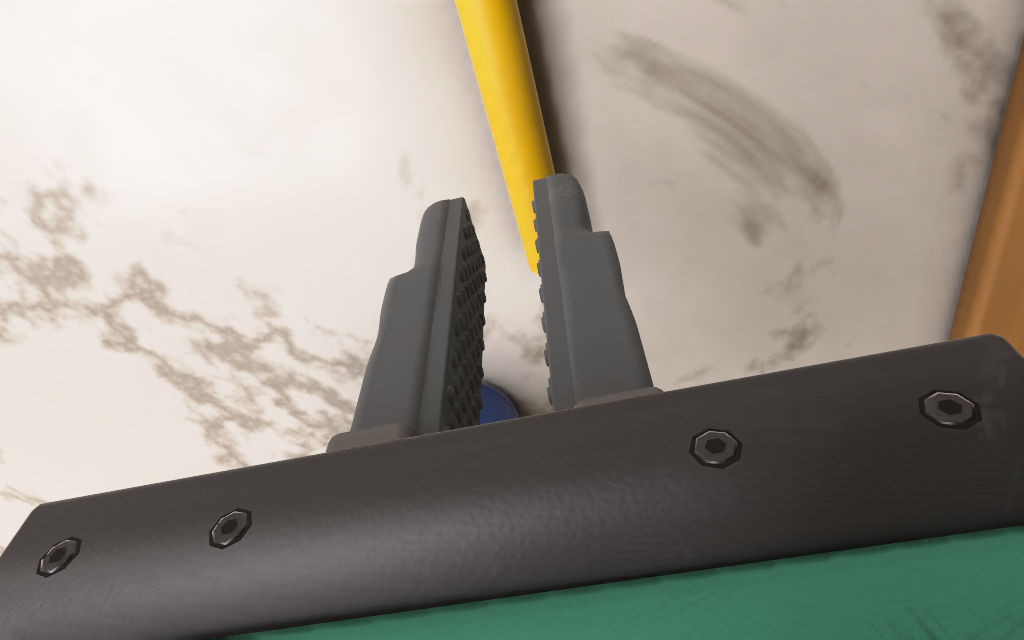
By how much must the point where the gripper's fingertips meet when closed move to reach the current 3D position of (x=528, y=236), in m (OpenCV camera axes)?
(0.006, -0.004, 0.053)

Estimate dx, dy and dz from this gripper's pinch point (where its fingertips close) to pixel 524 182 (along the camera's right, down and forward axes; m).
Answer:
(0.005, -0.019, 0.039)

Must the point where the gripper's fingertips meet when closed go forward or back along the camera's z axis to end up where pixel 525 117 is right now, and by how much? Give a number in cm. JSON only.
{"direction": "forward", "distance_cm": 2.7}

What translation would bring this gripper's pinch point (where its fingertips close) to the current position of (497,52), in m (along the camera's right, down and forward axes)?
(-0.003, -0.048, 0.015)

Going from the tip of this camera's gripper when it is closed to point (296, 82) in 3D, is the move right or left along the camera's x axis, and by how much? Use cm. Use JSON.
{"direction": "left", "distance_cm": 6.5}

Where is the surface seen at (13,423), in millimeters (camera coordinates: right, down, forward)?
(-227, 47, 285)

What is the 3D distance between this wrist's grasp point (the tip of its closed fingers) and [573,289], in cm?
5.0

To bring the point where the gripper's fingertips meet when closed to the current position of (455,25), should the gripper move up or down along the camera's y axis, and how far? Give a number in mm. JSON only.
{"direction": "up", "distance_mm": 62}

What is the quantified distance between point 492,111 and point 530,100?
0.011 meters

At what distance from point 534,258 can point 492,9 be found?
0.256ft

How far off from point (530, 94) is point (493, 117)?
0.040 feet

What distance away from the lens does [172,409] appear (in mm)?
279

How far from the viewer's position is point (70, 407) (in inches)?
10.95

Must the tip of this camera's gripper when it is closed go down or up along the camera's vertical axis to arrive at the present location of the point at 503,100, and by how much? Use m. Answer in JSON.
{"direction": "up", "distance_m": 0.038}

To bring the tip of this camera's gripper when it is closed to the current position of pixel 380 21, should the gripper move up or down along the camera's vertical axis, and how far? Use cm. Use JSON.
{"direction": "up", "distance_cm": 6.3}

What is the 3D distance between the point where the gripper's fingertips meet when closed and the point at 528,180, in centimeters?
4.4

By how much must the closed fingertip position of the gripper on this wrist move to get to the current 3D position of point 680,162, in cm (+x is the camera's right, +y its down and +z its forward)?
(5.7, -2.9, 5.5)

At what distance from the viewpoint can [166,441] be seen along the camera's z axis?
292mm

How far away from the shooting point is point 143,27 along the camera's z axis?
0.180 m

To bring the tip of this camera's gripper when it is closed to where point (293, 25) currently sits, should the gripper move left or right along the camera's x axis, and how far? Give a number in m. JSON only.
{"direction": "left", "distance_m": 0.062}
